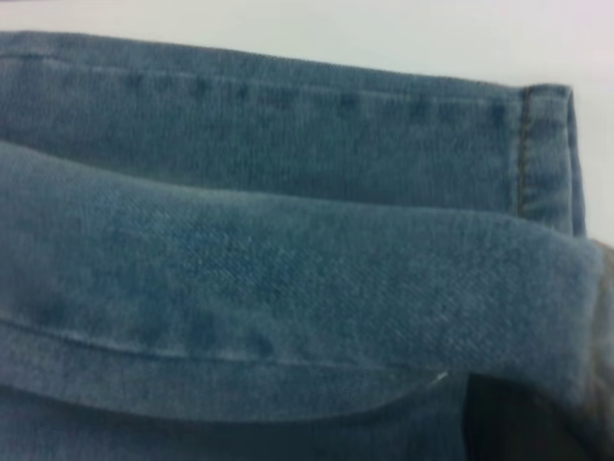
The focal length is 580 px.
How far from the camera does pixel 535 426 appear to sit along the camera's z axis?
0.093 m

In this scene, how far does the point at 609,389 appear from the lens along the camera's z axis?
0.113 m

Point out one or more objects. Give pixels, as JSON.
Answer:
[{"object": "stitched hem", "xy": [537, 144]}]
